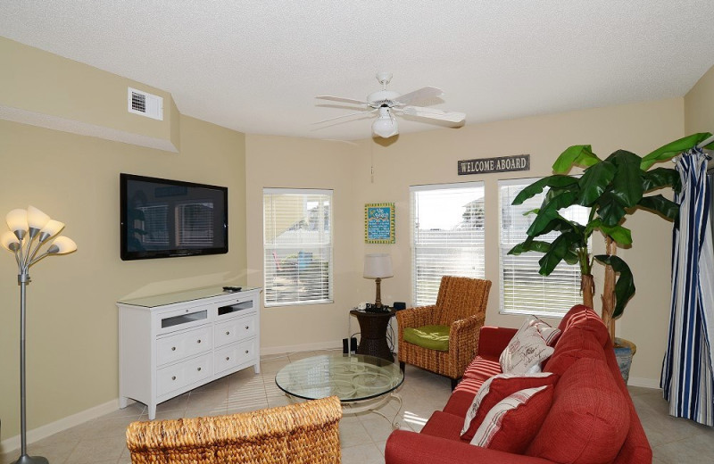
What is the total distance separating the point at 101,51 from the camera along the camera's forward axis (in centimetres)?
288

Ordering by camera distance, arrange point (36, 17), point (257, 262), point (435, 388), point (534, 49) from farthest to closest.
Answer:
point (257, 262) > point (435, 388) > point (534, 49) > point (36, 17)

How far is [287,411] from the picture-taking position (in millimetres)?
1234

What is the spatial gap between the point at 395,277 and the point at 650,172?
2.89 meters

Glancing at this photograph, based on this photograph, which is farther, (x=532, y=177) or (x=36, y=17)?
(x=532, y=177)

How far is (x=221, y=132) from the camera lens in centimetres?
475

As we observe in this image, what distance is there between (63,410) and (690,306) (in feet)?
16.0

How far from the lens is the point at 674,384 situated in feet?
10.8

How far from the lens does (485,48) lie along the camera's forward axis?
2.86 meters

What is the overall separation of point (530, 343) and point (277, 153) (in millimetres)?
3748

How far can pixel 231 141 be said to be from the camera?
193 inches

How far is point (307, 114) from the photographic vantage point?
4320mm

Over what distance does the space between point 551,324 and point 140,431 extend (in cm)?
425

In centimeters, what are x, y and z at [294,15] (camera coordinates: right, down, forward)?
(-36, -126, 241)

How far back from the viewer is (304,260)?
5.34m

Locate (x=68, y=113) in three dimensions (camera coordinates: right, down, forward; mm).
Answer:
(-2095, -858, 3006)

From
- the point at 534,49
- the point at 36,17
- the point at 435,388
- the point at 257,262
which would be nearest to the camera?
the point at 36,17

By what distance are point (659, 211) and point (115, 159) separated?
469 cm

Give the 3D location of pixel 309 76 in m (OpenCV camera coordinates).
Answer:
(-0.38, -1.25, 3.32)

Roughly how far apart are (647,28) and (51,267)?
4.51 meters

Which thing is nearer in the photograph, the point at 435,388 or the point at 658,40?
the point at 658,40

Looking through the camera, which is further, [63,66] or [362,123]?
[362,123]

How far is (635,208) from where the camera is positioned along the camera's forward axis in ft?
12.9
